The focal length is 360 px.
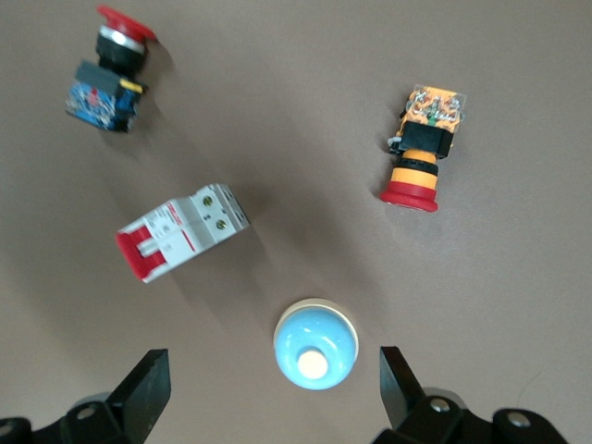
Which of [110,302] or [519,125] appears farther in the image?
[110,302]

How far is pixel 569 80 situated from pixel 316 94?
0.17m

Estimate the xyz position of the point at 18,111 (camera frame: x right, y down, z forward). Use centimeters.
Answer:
(-22.6, -9.1, 28.7)

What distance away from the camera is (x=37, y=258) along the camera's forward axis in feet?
0.99

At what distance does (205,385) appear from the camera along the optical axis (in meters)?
0.30

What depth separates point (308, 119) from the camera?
25.9cm

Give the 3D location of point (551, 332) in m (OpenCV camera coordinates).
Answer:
(0.183, 0.079, 0.255)

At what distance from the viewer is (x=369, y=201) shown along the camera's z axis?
0.856ft

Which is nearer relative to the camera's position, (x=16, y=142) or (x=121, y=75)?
(x=121, y=75)

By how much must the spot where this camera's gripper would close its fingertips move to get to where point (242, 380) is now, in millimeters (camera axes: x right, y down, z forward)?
(-34, 69, 128)

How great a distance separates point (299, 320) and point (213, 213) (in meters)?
0.10

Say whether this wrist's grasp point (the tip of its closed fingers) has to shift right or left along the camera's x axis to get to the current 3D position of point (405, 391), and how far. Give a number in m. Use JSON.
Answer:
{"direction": "right", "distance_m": 0.045}

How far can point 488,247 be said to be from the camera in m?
0.25

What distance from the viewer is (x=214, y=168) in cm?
27.2

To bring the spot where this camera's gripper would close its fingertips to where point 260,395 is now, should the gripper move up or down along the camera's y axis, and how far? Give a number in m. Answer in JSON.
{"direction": "down", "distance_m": 0.081}

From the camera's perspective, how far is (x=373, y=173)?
0.847ft

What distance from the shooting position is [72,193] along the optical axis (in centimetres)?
29.0

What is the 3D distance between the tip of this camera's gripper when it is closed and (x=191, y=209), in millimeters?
108

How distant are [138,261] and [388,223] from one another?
0.560 feet

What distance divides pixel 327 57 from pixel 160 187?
6.25 inches

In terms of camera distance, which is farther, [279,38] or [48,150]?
[48,150]

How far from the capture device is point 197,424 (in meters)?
0.30

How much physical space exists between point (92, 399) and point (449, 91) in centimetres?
38.3

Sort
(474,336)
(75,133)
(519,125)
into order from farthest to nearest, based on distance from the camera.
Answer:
(75,133) → (474,336) → (519,125)

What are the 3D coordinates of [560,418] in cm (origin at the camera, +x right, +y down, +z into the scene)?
(19.3, 14.4, 26.2)

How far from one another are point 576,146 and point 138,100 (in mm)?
313

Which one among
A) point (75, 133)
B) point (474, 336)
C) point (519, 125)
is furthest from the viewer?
point (75, 133)
